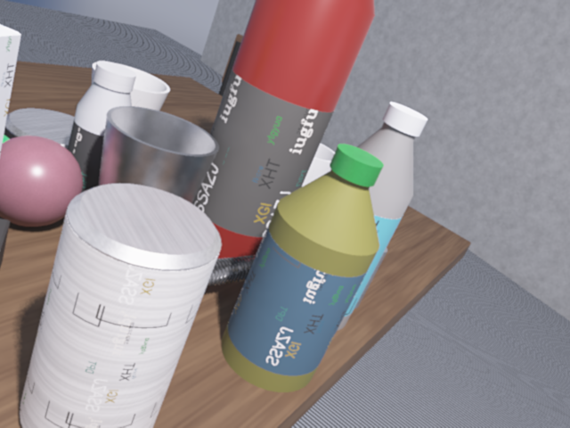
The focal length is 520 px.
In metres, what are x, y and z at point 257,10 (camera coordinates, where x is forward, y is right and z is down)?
(0.378, -0.020, -0.147)

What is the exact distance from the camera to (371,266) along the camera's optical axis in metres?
0.404

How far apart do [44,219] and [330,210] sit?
21.5 cm

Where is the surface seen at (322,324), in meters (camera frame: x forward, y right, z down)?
(0.322, 0.024, 0.068)

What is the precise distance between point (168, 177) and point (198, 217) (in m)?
0.126

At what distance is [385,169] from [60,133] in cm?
29.9

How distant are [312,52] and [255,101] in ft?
0.180

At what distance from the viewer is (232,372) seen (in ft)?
1.124

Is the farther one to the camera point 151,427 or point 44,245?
point 44,245

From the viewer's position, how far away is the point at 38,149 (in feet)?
1.223

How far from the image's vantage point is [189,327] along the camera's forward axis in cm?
24.4

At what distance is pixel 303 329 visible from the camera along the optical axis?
0.320 m

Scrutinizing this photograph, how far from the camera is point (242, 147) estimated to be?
0.399m

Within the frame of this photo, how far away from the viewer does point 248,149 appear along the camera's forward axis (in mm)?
398

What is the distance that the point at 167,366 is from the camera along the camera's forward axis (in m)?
0.244

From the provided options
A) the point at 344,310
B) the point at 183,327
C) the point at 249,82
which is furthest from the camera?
the point at 249,82

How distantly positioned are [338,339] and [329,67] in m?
0.212

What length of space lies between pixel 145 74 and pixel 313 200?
38.3 centimetres

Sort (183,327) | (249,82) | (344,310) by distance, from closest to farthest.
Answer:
(183,327) → (344,310) → (249,82)

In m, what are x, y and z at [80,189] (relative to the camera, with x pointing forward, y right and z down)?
(0.399, -0.153, -0.018)

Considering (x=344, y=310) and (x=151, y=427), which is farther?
(x=344, y=310)

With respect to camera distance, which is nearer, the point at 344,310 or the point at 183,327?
the point at 183,327

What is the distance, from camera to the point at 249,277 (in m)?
0.337
